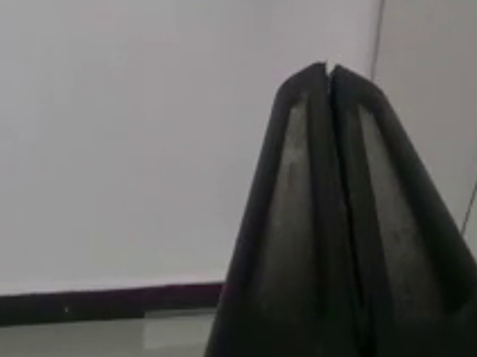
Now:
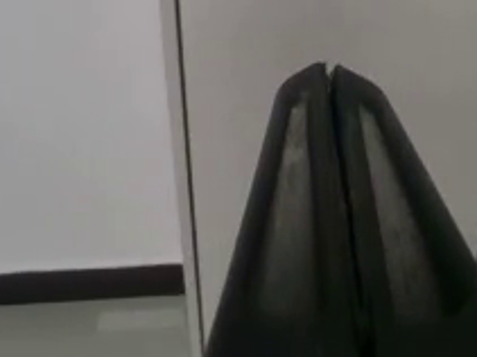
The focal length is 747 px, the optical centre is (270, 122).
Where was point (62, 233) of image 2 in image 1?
[220, 245]
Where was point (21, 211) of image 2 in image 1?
[184, 223]
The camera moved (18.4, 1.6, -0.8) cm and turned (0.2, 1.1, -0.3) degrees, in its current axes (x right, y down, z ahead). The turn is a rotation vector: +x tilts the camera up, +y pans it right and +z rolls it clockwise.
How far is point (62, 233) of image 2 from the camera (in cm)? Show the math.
Same point in image 1: (220, 245)
Lens distortion: small
Without the rotation = (220, 245) rotated by (-0.2, -1.1, 0.3) degrees = (205, 248)
Shift in x = 205 - 62 = 143 px
Pixels from centre = 205 - 270 = -65 px
Depth = (focal length · move right - pixels from centre · move ahead) / shift = (747 · 18.4 - (-65) · (-0.8)) / 143 = (13744.8 - 52) / 143 = 13692.8 / 143 = 95.8 cm
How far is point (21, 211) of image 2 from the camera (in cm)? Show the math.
Same point in image 1: (184, 223)
Lens distortion: small
Without the rotation = (184, 223) rotated by (-0.2, -1.1, 0.3) degrees = (169, 225)
Shift in x = 169 - 21 = 148 px
Pixels from centre = 169 - 270 = -101 px
Depth = (focal length · move right - pixels from centre · move ahead) / shift = (747 · 18.4 - (-101) · (-0.8)) / 148 = (13744.8 - 80.8) / 148 = 13664 / 148 = 92.3 cm
